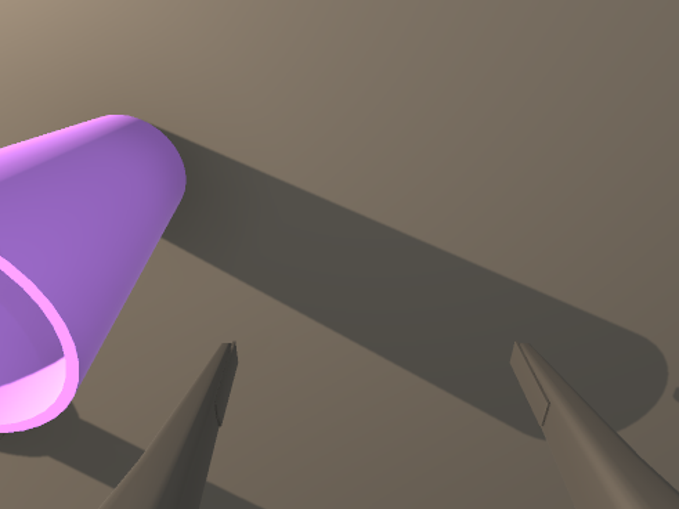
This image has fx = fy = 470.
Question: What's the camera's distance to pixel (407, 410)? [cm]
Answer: About 25.6 centimetres.

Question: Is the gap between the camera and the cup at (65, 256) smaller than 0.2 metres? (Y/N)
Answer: Y.

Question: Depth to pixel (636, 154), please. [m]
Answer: About 0.177 metres.

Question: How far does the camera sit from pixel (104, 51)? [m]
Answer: About 0.167 metres.

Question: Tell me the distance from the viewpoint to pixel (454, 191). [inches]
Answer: About 7.4 inches.

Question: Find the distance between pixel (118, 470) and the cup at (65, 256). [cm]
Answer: About 25.0 centimetres.

